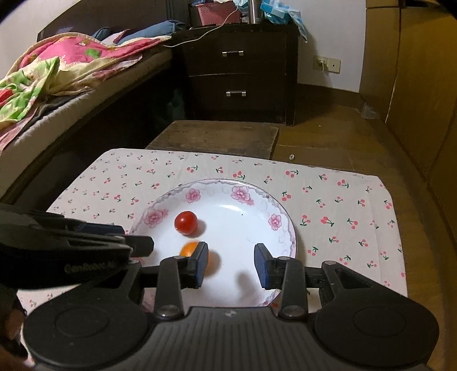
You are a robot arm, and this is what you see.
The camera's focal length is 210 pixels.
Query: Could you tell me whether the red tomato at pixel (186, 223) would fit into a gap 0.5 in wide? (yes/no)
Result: No
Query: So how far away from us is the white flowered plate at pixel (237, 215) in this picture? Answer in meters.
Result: 0.264 m
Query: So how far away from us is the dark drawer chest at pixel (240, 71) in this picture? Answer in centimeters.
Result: 82.5 cm
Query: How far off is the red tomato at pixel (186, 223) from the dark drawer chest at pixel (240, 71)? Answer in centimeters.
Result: 83.8 cm
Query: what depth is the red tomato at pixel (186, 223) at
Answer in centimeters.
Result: 24.2 cm
